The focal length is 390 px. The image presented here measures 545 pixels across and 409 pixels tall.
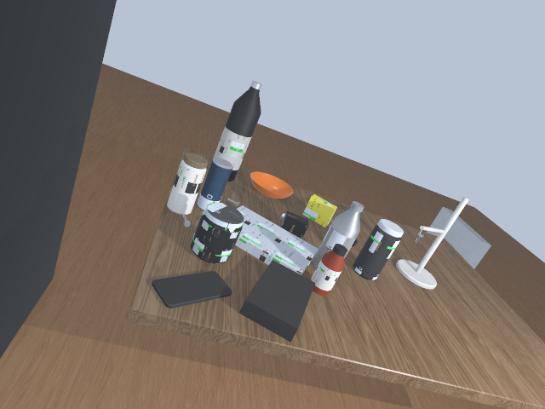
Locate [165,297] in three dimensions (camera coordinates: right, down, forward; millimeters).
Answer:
(-180, 157, 663)

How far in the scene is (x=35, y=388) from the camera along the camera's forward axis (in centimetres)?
116.6

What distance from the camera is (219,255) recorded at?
807 millimetres

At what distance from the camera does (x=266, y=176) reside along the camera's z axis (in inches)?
53.17

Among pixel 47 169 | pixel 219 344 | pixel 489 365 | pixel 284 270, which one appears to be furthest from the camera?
pixel 219 344

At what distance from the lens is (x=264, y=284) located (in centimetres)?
76.7

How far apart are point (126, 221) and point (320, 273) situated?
153.7 centimetres

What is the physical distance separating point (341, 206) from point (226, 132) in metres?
0.542

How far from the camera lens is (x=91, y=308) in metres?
1.510

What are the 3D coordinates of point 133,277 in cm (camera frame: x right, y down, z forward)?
(-61.9, 32.4, 175.3)

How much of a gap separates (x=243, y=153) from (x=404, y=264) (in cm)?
59.7

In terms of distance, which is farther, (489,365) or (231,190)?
(231,190)

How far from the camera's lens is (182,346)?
1.523m

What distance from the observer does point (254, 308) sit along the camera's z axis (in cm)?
70.3

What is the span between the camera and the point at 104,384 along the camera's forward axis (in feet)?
4.136

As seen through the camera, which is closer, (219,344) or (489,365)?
(489,365)

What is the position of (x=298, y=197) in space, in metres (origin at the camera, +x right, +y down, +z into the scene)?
(0.091, -0.025, 1.382)

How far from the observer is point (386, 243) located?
38.89 inches

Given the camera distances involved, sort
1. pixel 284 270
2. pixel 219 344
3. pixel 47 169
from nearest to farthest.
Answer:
pixel 284 270, pixel 47 169, pixel 219 344

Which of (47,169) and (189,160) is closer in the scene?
(189,160)

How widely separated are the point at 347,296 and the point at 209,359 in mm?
826

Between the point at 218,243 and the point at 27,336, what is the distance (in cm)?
93.7

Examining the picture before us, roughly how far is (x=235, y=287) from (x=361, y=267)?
0.395m
